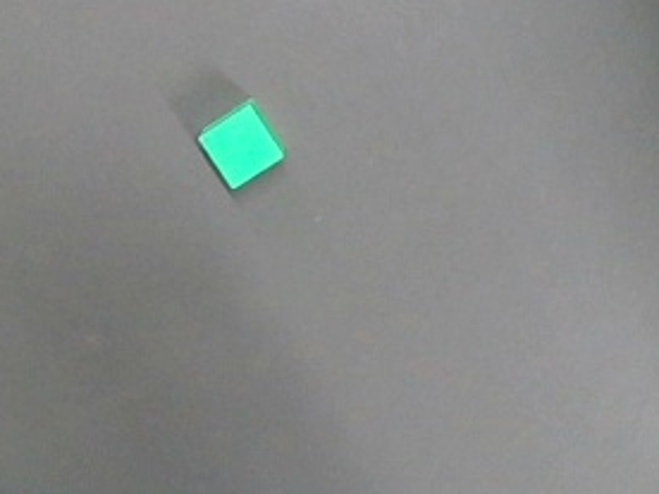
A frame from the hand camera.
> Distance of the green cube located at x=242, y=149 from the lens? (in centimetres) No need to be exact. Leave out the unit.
55
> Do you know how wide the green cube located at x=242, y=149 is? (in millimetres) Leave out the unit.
40
